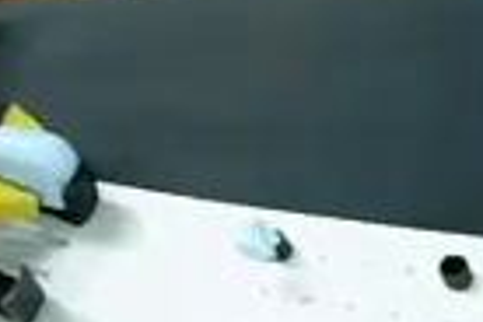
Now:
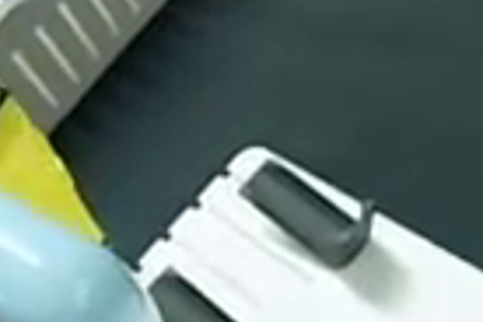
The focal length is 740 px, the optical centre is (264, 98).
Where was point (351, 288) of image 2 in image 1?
[95, 237]
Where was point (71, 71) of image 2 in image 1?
out of view
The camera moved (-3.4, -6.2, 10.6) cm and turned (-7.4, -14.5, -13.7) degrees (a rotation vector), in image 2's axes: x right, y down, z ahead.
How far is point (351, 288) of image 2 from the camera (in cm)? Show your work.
Same point in image 1: (95, 237)
Lens distortion: too large to triangulate
Depth by eye ≈ 27.6 cm
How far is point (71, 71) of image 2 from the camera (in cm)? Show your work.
Same point in image 1: out of view, so can't triangulate
Depth by eye ≈ 44.2 cm
